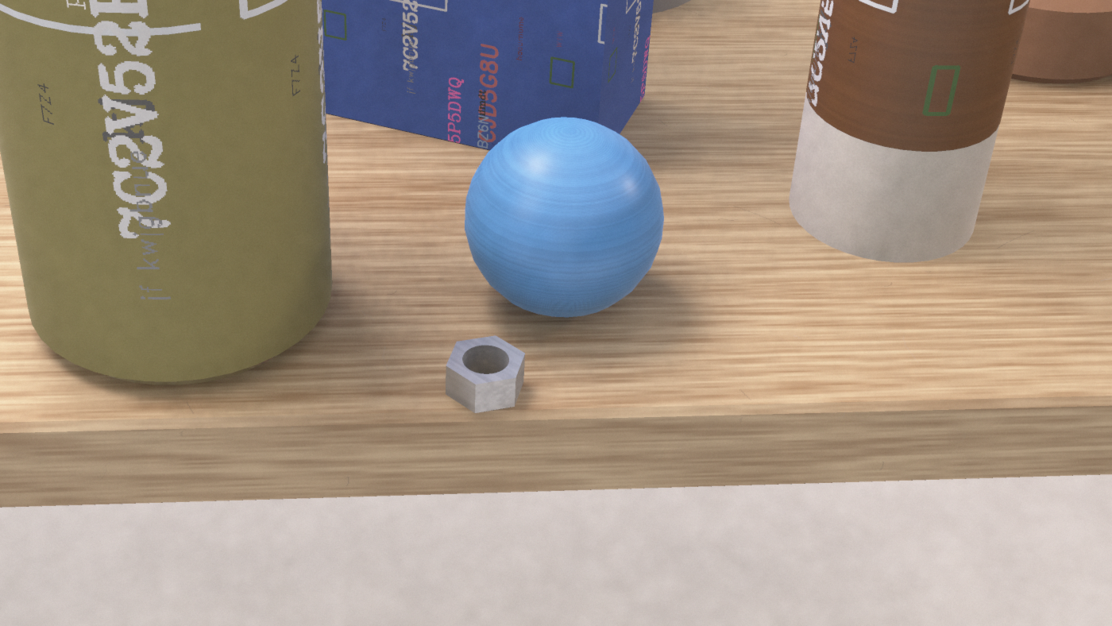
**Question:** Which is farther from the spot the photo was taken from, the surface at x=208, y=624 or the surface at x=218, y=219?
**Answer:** the surface at x=208, y=624

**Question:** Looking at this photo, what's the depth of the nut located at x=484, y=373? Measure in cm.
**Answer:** 44.5 cm

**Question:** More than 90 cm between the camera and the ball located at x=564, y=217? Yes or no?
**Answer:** no

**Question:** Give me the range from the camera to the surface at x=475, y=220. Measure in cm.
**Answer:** 44.6 cm

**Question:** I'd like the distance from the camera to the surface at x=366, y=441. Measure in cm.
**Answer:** 43.3 cm

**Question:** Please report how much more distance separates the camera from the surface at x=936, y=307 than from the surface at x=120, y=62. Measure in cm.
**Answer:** 11.2 cm

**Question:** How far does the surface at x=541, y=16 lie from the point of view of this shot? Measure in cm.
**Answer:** 50.7 cm

